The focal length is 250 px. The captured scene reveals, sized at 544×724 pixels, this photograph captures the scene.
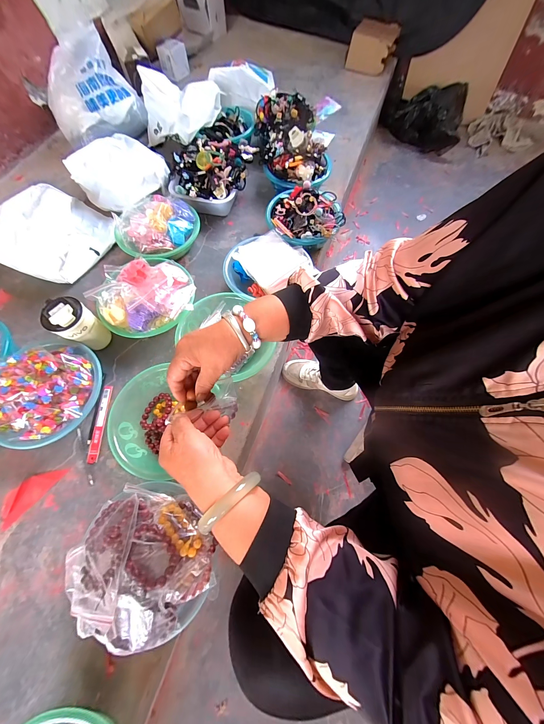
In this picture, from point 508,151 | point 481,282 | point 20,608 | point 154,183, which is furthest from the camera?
point 508,151

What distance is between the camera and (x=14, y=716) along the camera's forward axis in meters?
0.417

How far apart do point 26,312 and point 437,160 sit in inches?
73.26

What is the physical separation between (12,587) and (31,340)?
1.815 feet

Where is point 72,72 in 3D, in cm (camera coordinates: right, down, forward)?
(-68.4, -99.3, 86.4)

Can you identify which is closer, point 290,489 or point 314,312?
point 314,312

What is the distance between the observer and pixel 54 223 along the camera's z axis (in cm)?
76.1

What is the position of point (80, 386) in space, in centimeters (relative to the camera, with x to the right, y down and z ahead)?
(-41.1, 5.2, 54.1)

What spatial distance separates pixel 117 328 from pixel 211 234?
1.443ft

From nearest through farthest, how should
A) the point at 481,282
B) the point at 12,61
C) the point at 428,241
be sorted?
the point at 481,282 < the point at 428,241 < the point at 12,61

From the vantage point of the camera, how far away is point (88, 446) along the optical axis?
567 millimetres

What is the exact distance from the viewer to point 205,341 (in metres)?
0.291

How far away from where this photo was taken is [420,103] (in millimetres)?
1210

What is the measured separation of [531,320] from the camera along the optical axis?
169 millimetres

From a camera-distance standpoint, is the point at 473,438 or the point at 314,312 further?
the point at 314,312

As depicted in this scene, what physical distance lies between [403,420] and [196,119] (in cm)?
119.6

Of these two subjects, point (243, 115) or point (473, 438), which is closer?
point (473, 438)

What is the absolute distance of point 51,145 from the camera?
104.7 centimetres

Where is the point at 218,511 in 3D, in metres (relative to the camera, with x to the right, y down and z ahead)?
(-0.050, 0.140, 0.236)

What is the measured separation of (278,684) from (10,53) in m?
1.785

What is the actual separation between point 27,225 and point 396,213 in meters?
1.371

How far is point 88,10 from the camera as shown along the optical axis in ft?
3.490

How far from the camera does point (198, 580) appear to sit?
42.1 centimetres
